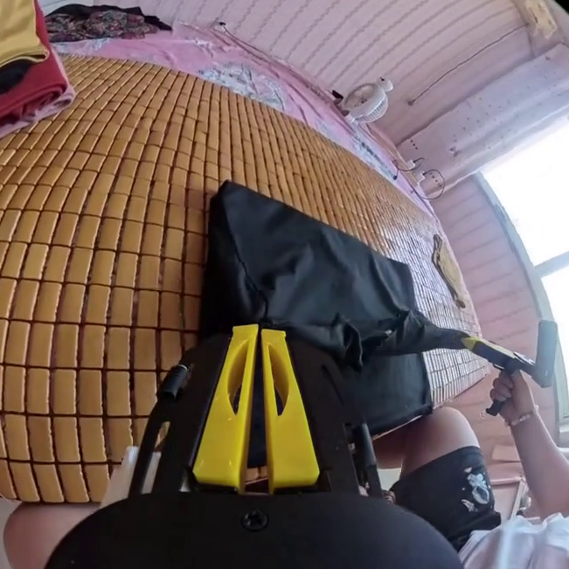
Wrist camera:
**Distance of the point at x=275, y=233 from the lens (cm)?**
34.9 cm

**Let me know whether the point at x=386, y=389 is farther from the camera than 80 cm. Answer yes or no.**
no

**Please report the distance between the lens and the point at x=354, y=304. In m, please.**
0.386 m

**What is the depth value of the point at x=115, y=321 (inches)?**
7.6 in

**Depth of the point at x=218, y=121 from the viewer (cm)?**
44.6 cm

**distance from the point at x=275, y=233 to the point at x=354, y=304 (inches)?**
6.5 in

